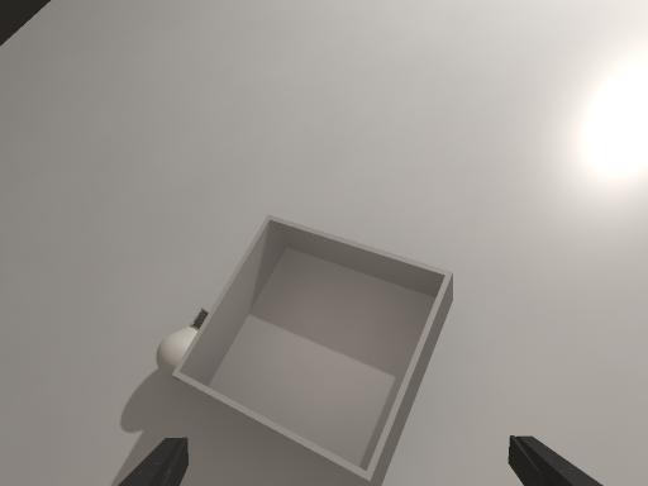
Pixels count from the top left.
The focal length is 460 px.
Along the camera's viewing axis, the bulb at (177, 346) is 245 mm out.
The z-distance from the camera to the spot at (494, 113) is 306 mm.
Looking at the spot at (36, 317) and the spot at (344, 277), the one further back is the spot at (36, 317).
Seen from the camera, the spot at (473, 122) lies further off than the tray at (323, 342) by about 55 mm.
